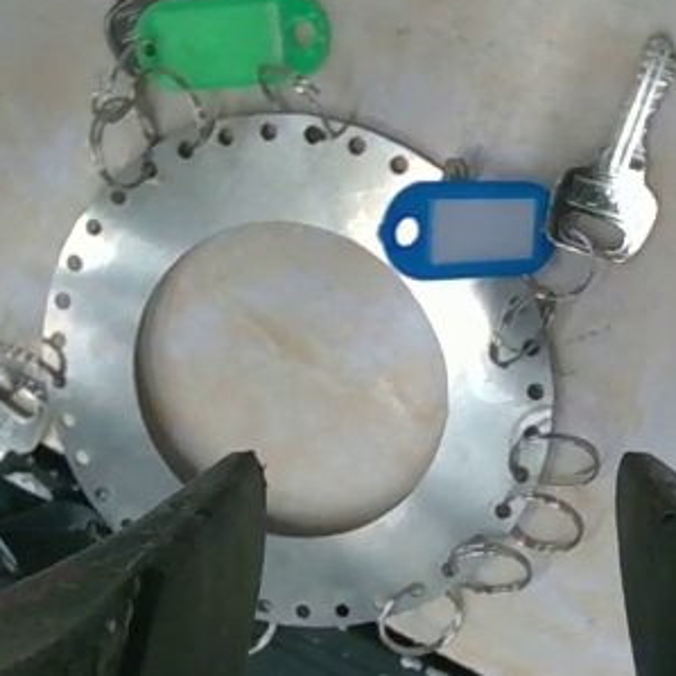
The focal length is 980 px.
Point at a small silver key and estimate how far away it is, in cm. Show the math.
Position in the image: (602, 193)
Endpoints: (592, 251), (651, 38)
Size in the image = √((651 − 592)² + (251 − 38)²) = 221 px
True size ≈ 5.1 cm
Depth = focal length × true size ÷ size in the image = 980 × 5.1 ÷ 221 = 22.6 cm
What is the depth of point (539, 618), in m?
0.268
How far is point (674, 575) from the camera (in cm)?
10.9
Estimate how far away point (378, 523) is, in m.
0.266
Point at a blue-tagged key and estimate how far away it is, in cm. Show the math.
Position in the image: (462, 231)
Endpoints: (380, 230), (543, 230)
Size in the image = 543 − 380 = 163 px
True size ≈ 3.8 cm
Depth = focal length × true size ÷ size in the image = 980 × 3.8 ÷ 163 = 22.8 cm
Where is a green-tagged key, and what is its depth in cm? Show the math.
Position in the image: (215, 35)
Endpoints: (138, 46), (328, 31)
Size in the image = √((328 − 138)² + (46 − 31)²) = 191 px
True size ≈ 4.8 cm
Depth = focal length × true size ÷ size in the image = 980 × 4.8 ÷ 191 = 24.6 cm
